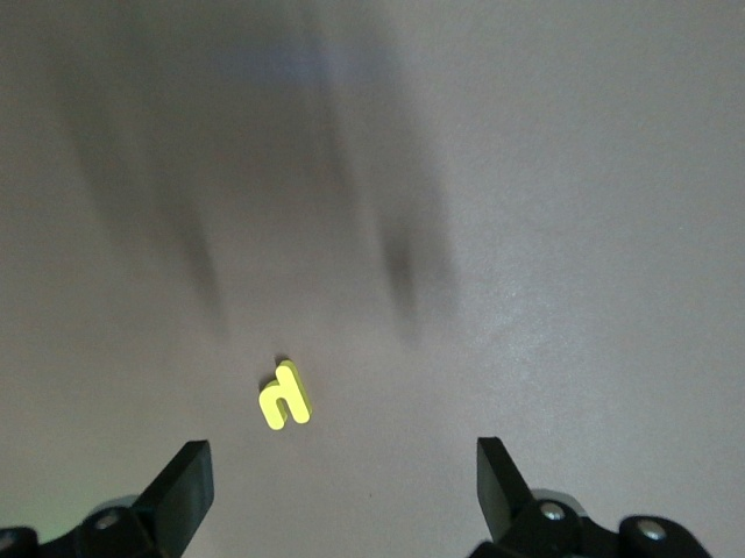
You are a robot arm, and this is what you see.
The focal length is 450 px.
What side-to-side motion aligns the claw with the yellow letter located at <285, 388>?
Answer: Left by 1.3 inches
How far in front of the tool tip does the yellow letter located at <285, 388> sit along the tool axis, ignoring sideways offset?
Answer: Around 2.5 inches
